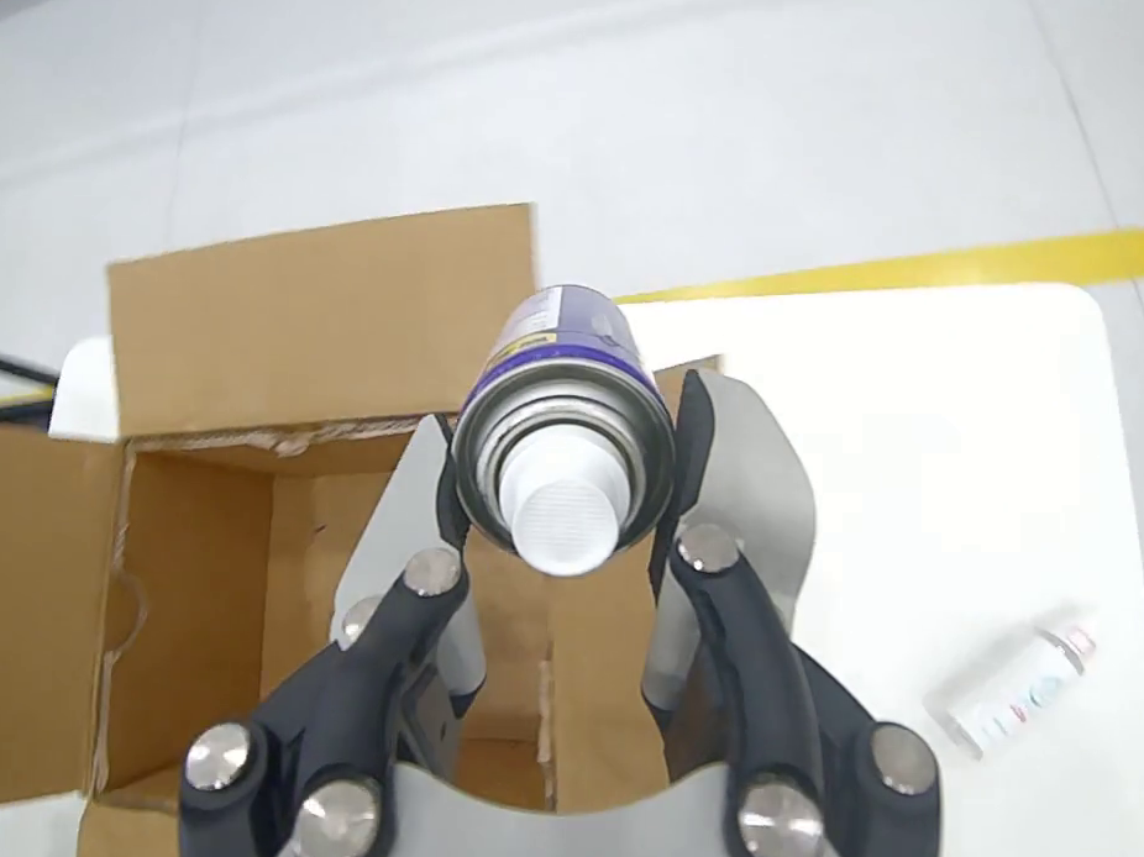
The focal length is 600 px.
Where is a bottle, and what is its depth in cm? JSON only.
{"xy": [563, 446], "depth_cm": 9.7}
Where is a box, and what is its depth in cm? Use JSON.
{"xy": [64, 609], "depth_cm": 37.3}
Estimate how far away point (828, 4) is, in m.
1.250
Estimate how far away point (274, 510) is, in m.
0.538
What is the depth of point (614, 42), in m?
1.330
